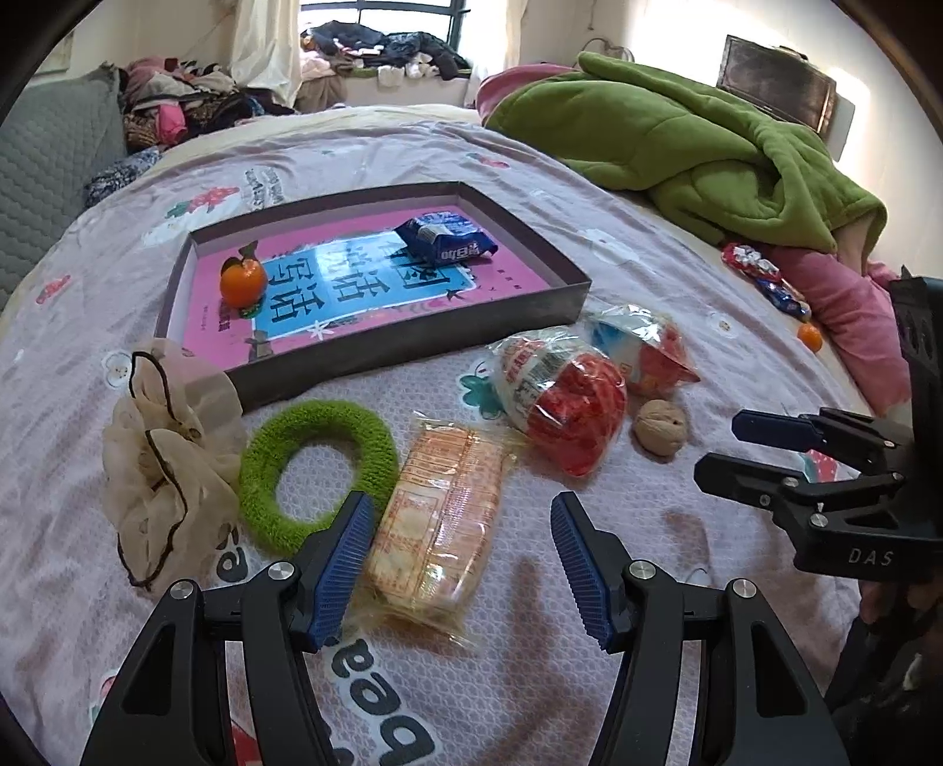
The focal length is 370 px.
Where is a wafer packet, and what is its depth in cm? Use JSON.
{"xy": [439, 531], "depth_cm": 11.9}
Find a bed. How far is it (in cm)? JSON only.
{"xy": [531, 678], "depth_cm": 10.4}
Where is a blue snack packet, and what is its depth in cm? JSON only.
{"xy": [445, 236], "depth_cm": 26.6}
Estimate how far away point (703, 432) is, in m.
0.20
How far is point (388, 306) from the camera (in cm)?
24.2
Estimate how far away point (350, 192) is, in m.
0.31
